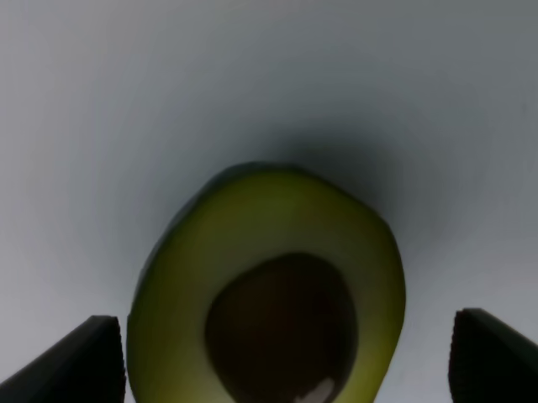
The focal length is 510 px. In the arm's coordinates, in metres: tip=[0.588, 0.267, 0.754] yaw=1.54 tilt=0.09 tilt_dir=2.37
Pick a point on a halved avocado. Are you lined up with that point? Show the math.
Halved avocado: pixel (269, 294)
Where the gripper would land: (287, 328)
Offset right in the picture ≈ -0.006 m
Offset up in the picture ≈ 0.018 m
Picture right, in the arm's axes = (cos(yaw), sin(yaw)) = (cos(1.54), sin(1.54)) = (0.031, 1.000)
Picture up, in the arm's axes = (-sin(yaw), cos(yaw)) = (-1.000, 0.031)
Move = offset right × picture right + offset up × picture up = -0.006 × (0.031, 1.000) + 0.018 × (-1.000, 0.031) = (-0.018, -0.005) m
Goal = tip + move = (0.588, 0.267) + (-0.018, -0.005) = (0.570, 0.262) m
Distance to move = √((-0.018)² + (-0.005)²) = 0.019 m
Lined up (within 0.02 m)? 0.019 < 0.02, so yes
